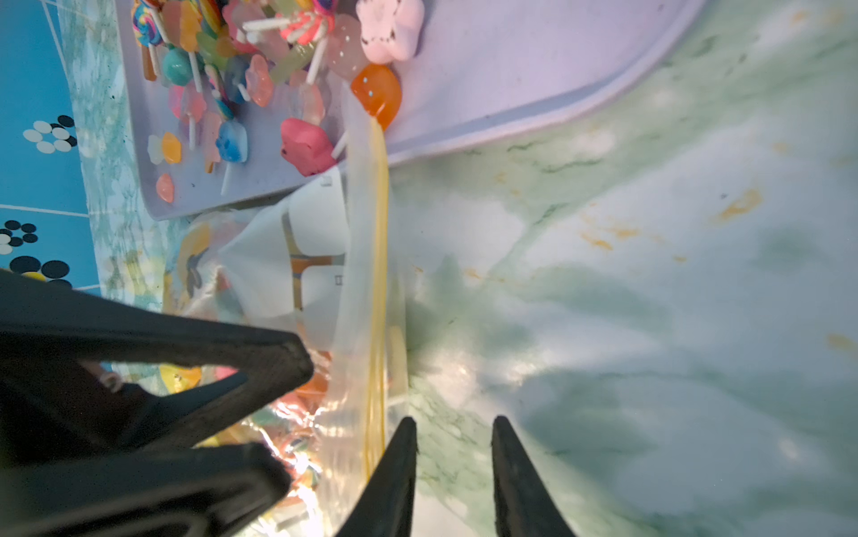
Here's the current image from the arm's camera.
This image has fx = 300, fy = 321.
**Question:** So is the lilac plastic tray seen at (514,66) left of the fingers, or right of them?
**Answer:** Right.

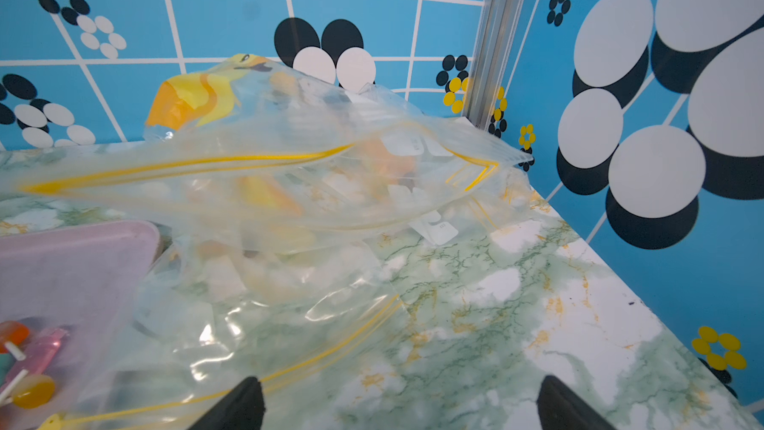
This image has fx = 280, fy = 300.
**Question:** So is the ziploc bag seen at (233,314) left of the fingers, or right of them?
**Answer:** Left.

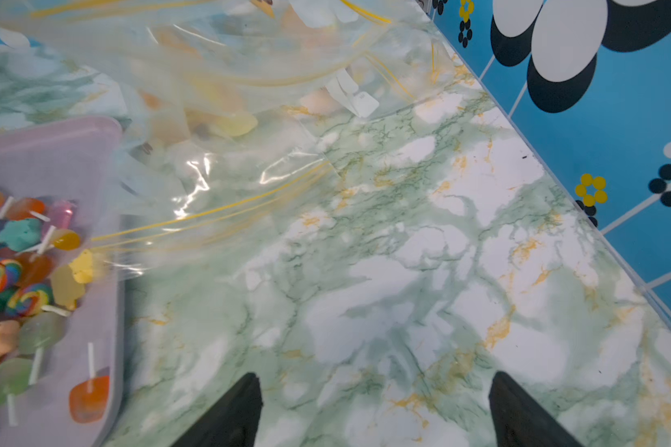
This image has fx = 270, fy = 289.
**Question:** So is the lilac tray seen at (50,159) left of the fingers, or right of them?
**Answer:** Left.

